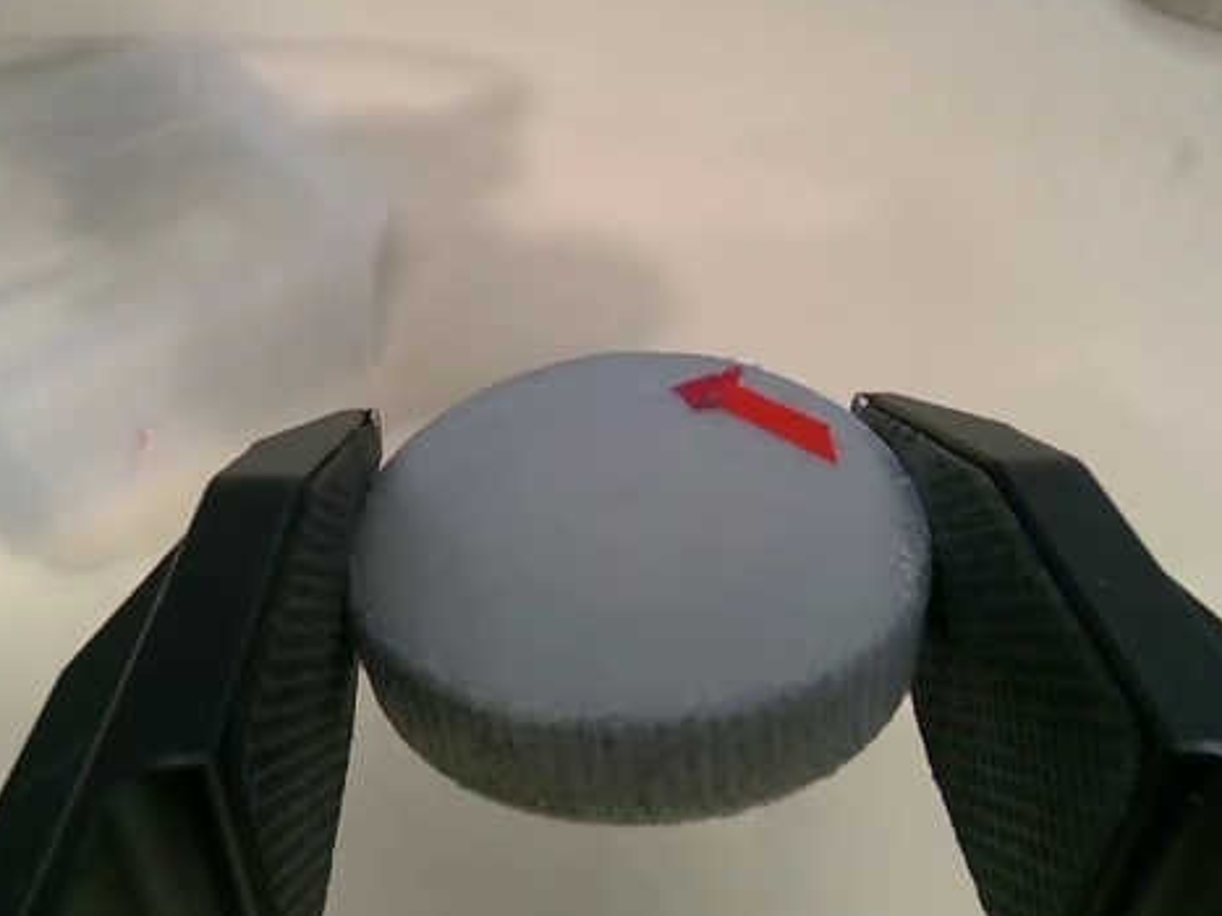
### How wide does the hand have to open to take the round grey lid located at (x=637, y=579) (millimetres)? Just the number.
44

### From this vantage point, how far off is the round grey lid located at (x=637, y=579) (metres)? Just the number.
0.08

